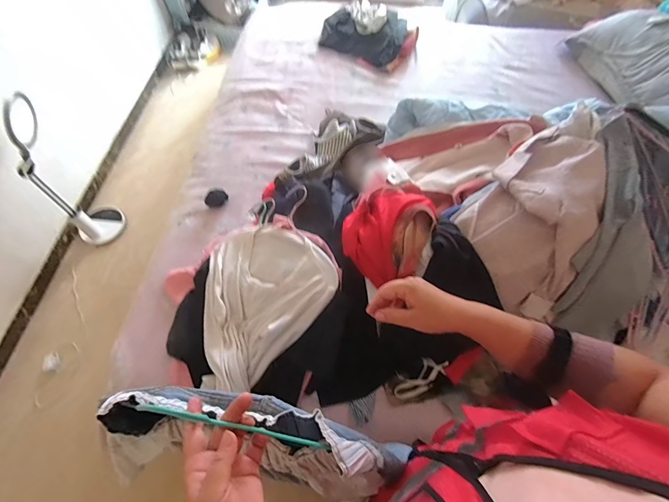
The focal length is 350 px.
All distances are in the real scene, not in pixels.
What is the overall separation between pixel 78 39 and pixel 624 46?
2231mm

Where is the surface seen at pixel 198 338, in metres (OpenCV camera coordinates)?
(-0.358, 0.231, 0.911)

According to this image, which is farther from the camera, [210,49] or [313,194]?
[210,49]

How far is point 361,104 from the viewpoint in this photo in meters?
1.418

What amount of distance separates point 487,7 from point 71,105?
1991 mm

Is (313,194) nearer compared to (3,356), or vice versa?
(313,194)

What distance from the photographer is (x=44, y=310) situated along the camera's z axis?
55.58 inches

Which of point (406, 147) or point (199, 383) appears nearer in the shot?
point (199, 383)

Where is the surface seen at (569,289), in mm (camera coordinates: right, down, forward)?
(514, 85, 760)

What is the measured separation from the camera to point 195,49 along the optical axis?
2.073 m

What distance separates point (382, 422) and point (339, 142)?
0.880 meters

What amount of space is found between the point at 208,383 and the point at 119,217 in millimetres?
1135

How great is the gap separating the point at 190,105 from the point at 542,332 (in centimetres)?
197.2

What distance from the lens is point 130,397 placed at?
438mm

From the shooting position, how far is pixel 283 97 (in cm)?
137.5

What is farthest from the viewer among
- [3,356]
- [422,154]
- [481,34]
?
[481,34]

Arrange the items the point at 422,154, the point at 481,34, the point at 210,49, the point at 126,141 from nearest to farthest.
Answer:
1. the point at 422,154
2. the point at 481,34
3. the point at 126,141
4. the point at 210,49

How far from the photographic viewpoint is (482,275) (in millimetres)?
761

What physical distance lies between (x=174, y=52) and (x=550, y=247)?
7.413 ft

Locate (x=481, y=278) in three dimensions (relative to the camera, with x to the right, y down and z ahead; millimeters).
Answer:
(320, 60, 755)

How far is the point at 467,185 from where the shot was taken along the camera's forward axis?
0.877m

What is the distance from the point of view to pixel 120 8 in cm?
170.0

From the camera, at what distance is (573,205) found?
28.55 inches
